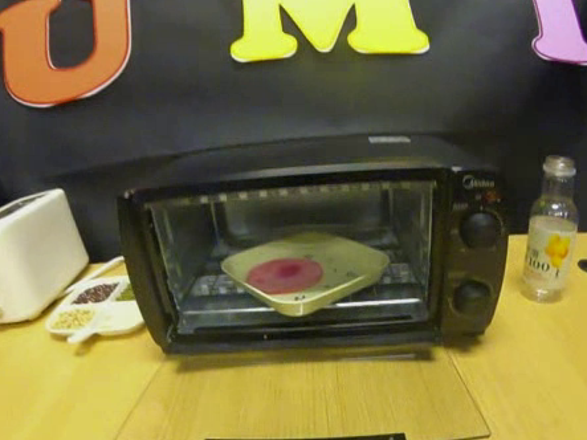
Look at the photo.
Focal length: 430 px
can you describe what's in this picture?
a black toaster oven with a tray holding something round and red inside sits on a wooden table, with a white appliance and a divided dish on the left, a clear bottle on the right and big colourful letters on the dark wall behind.
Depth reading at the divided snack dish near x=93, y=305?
19.0 inches
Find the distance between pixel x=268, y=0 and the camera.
24.9 inches
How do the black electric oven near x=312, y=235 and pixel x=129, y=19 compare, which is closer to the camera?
the black electric oven near x=312, y=235
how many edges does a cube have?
a cube has 12 edges.
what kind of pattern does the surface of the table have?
a light wood grain
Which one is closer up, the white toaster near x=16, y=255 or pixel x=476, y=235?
pixel x=476, y=235
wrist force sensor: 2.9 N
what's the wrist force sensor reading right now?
it's reading 2.9 N.
